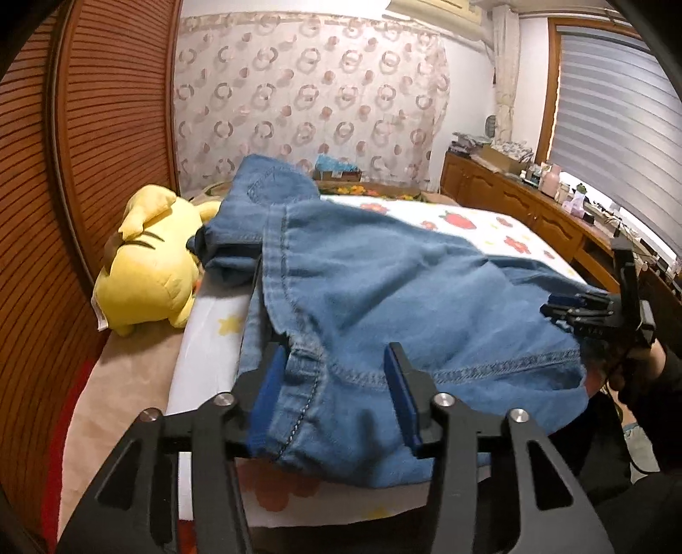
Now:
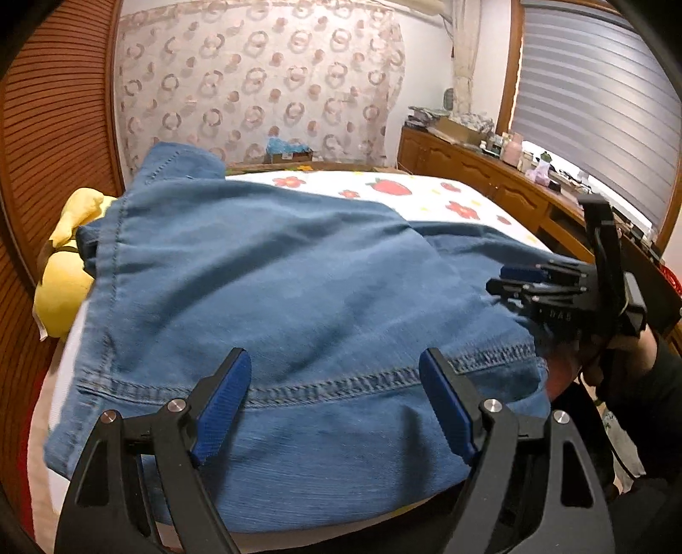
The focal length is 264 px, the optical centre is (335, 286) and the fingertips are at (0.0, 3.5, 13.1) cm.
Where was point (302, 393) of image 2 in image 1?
[453, 377]
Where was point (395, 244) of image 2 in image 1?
[486, 273]
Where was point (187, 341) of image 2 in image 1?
[370, 338]
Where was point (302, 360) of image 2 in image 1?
[450, 353]
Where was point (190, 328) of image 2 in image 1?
[371, 328]
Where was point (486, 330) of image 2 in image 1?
[551, 339]
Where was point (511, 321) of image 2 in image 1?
[566, 335]
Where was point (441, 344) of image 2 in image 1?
[527, 346]
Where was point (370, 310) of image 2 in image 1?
[481, 321]
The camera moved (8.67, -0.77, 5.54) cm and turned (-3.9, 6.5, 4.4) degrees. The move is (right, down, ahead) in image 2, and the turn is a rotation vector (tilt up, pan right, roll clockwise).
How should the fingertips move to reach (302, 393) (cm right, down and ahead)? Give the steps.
Match in image 1: (453, 377)
Lens distortion: too large to triangulate
Depth ~ 12.7 cm
Right of the camera ~ -1.7 cm
Down from the camera ~ 5.5 cm
From the fingertips = (right, down, depth) - fingertips = (-1.7, 5.5, 12.7) - (0.0, 3.5, 13.1) = (-1.7, 2.0, -0.4) cm
If I closed now, would that point be between the fingertips? no
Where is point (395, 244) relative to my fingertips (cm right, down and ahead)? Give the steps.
Match in image 1: (486, 273)
Lens distortion: too large to triangulate
Depth ~ 22.6 cm
Right of the camera ~ 5.3 cm
Down from the camera ~ -3.7 cm
From the fingertips = (right, down, depth) - fingertips = (5.3, -3.7, 22.6) - (0.0, 3.5, 13.1) = (5.3, -7.2, 9.5) cm
If I closed now, would that point be between the fingertips? no
